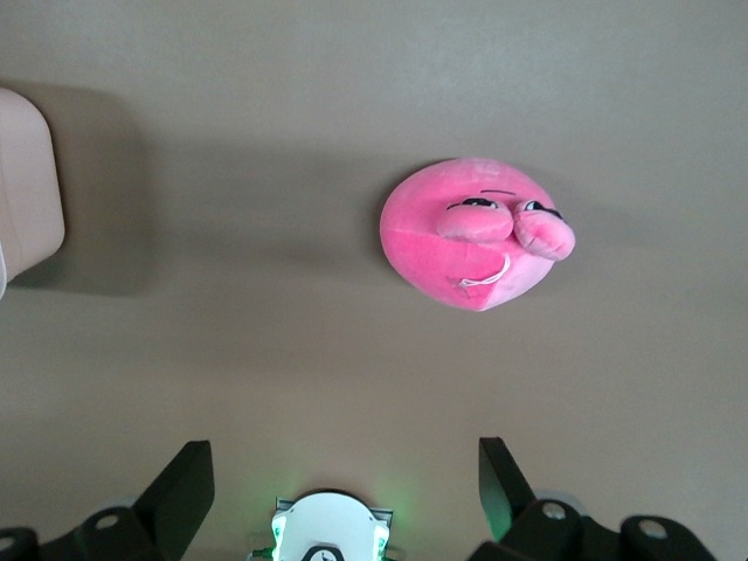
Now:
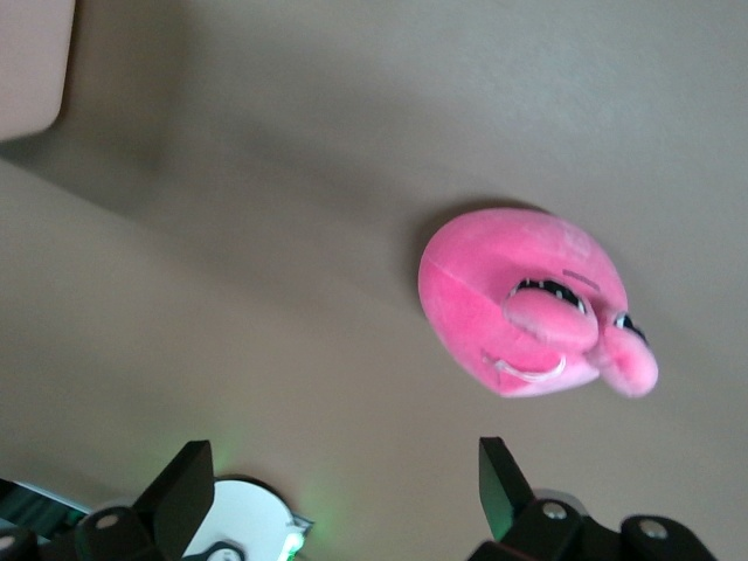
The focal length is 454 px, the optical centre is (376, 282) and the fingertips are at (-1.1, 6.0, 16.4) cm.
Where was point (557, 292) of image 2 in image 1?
[473, 203]
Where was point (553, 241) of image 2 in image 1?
[466, 173]
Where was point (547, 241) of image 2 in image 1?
[461, 175]
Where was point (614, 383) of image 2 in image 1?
[546, 254]
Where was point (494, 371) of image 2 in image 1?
[462, 289]
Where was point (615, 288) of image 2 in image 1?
[530, 189]
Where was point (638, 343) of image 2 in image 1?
[548, 215]
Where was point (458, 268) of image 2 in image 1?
[404, 222]
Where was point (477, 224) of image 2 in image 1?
[408, 186]
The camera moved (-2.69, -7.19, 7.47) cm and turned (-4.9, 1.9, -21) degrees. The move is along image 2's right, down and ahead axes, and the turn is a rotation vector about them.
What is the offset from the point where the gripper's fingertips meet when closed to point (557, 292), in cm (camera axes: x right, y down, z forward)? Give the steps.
Same point in image 1: (473, 203)
Lens distortion: small
Corrected for the turn = (473, 203) rotated by (4.9, -1.9, 21) degrees = (488, 202)
Shift in y = 202 - 292 = -90 px
Pixels from centre = 202 - 282 = -80 px
Depth = (focal length · move down - pixels from centre · move ahead) / shift = (454 · (-7.19) - (-80) · 7.47) / (-90) = (-3264.26 - (-597.6)) / (-90) = -2666.66 / (-90) = 29.6 cm
Right of the camera = (x - centre x) · depth / focal length = (557 - 376) · 29.6 / 454 = 11.8 cm
Down from the camera = (y - centre y) · depth / focal length = (292 - 282) · 29.6 / 454 = 0.7 cm
From the fingertips = (right, down, depth) - fingertips = (11.8, 0.7, 29.6) - (-1.1, 6.0, 16.4) = (12.9, -5.3, 13.2) cm
Between the fingers? no
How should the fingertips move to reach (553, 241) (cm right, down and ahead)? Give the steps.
Same point in image 1: (466, 173)
Lens distortion: small
Corrected for the turn = (466, 173) rotated by (4.9, -1.9, 21) degrees = (493, 171)
Shift in y = 171 - 241 = -70 px
Pixels from centre = 171 - 282 = -111 px
Depth = (focal length · move down - pixels from centre · move ahead) / shift = (454 · (-7.19) - (-111) · 7.47) / (-70) = (-3264.26 - (-829.17)) / (-70) = -2435.09 / (-70) = 34.8 cm
Right of the camera = (x - centre x) · depth / focal length = (553 - 376) · 34.8 / 454 = 13.6 cm
Down from the camera = (y - centre y) · depth / focal length = (241 - 282) · 34.8 / 454 = -3.1 cm
From the fingertips = (right, down, depth) - fingertips = (13.6, -3.1, 34.8) - (-1.1, 6.0, 16.4) = (14.7, -9.1, 18.4) cm
Between the fingers? no
